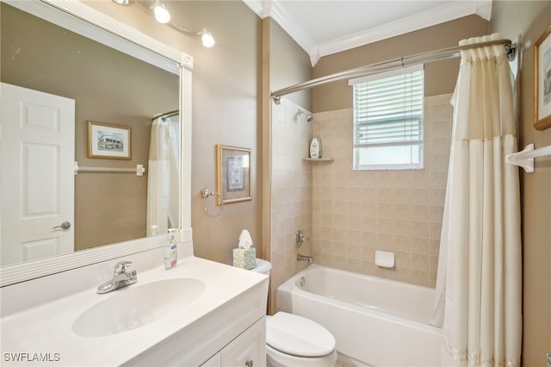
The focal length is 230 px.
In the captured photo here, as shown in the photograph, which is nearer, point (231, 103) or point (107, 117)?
point (107, 117)

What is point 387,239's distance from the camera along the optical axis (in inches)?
87.0

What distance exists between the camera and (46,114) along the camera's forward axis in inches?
33.4

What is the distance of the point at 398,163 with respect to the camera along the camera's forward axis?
2.19 metres

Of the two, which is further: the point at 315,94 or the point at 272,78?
the point at 315,94

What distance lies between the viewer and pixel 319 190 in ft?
8.36

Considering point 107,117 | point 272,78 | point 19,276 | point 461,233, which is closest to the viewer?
point 19,276

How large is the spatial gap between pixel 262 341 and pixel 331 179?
174 centimetres

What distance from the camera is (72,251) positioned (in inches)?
35.8

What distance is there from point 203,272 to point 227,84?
1.21 m

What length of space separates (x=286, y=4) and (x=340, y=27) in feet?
1.99

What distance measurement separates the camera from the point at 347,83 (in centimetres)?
241

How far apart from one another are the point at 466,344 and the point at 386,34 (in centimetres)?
246

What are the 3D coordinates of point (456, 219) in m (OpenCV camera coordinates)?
(0.99, 0.20, 1.26)

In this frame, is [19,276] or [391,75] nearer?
[19,276]

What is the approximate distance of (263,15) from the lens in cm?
188

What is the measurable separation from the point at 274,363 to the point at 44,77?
173cm

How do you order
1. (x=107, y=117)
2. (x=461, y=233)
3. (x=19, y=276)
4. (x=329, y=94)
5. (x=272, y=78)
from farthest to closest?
(x=329, y=94) → (x=272, y=78) → (x=461, y=233) → (x=107, y=117) → (x=19, y=276)

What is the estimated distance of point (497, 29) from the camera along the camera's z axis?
1581mm

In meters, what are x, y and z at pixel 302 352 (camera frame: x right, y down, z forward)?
(0.15, 0.94, 1.28)

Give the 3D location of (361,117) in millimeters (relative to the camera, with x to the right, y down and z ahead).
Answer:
(880, -677, 2369)

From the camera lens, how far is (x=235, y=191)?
1.66m

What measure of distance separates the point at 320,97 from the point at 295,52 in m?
0.53
